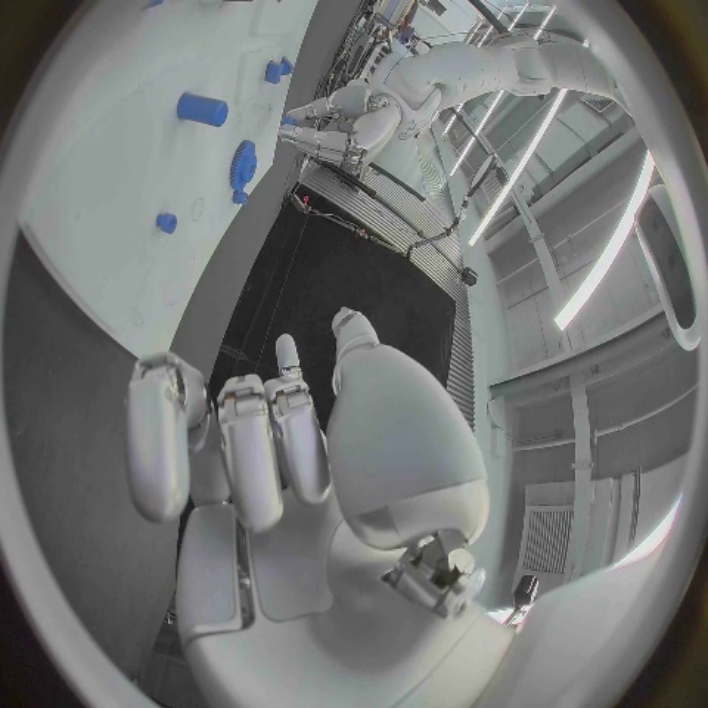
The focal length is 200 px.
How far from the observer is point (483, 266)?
2.422m

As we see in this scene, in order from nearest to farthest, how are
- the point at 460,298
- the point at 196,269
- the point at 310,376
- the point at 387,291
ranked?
the point at 196,269 < the point at 310,376 < the point at 387,291 < the point at 460,298

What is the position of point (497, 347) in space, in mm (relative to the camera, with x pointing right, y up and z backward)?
(1946, 66, -2127)

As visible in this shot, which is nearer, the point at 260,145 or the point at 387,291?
the point at 260,145

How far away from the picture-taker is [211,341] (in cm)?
40.2

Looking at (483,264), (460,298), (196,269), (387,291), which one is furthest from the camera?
(483,264)

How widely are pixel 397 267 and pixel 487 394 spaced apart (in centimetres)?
152.7

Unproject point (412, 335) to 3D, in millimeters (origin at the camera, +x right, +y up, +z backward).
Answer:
(421, 93, -1231)

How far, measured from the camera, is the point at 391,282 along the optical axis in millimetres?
1219

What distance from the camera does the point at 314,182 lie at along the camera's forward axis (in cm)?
112.1

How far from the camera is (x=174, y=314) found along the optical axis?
0.197 meters

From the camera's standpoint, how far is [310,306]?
974 mm

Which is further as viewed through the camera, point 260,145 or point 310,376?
point 310,376

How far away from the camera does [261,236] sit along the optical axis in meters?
0.561

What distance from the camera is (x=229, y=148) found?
17.0 centimetres

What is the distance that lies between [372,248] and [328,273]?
35.5 cm

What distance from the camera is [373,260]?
118.5cm

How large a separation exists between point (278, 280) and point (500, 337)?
2.777 metres

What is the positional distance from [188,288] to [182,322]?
47mm

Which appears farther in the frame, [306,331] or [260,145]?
[306,331]

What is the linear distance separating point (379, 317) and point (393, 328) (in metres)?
0.101

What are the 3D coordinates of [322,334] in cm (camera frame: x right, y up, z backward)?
(-11.8, 7.8, -97.7)

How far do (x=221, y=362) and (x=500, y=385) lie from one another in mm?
2441
